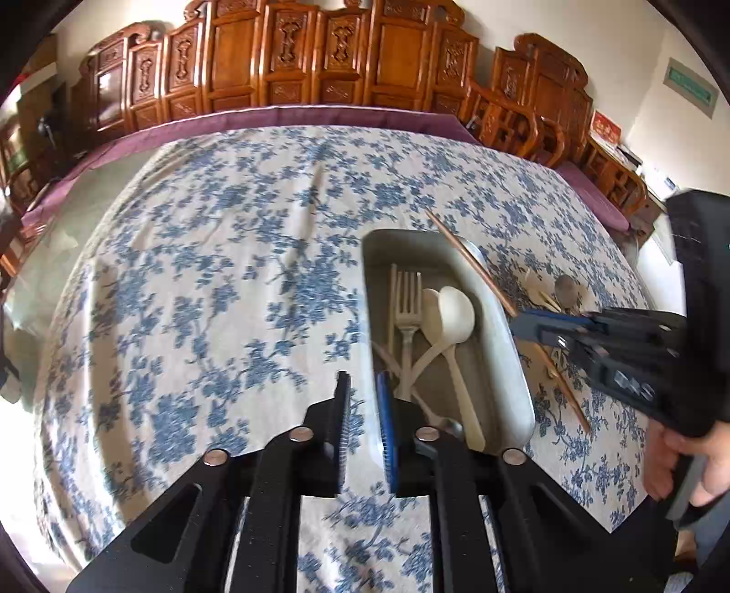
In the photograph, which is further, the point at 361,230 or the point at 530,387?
the point at 361,230

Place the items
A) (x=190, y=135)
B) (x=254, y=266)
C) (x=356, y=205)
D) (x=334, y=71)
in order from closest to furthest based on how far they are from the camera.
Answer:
1. (x=254, y=266)
2. (x=356, y=205)
3. (x=190, y=135)
4. (x=334, y=71)

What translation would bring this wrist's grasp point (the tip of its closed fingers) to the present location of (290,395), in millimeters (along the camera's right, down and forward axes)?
(-60, 35, 87)

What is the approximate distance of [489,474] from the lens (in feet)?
0.212

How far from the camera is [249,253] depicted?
0.961 feet

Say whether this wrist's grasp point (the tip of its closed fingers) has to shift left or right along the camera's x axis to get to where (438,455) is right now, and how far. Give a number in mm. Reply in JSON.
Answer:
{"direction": "right", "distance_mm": 21}

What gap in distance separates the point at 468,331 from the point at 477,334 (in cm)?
2.7

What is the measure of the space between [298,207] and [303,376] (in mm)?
225

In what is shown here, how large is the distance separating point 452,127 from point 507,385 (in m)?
1.091

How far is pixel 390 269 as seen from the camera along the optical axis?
0.294 m

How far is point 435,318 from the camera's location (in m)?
0.246

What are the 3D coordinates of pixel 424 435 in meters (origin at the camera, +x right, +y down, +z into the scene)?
(0.018, 0.037, 0.077)

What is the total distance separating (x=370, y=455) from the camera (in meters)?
0.199

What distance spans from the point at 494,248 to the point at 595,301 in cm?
20.1

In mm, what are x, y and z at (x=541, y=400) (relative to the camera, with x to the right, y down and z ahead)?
(184, 94, 238)

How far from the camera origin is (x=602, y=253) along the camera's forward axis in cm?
42.2

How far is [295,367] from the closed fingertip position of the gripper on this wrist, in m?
0.117

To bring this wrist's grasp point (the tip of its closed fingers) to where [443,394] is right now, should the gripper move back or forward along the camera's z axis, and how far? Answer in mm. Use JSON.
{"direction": "forward", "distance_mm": 103}

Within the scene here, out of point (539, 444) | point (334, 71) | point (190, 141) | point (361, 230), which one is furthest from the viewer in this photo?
point (334, 71)

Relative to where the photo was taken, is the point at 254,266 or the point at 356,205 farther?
the point at 356,205

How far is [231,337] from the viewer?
0.237 meters

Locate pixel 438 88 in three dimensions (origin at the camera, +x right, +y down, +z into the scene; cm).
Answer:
(32.6, -97.4, 91.6)

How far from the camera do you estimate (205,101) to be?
0.821 metres

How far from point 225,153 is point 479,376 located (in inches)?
21.50

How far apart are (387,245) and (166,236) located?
0.945ft

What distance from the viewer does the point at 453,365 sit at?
0.783 feet
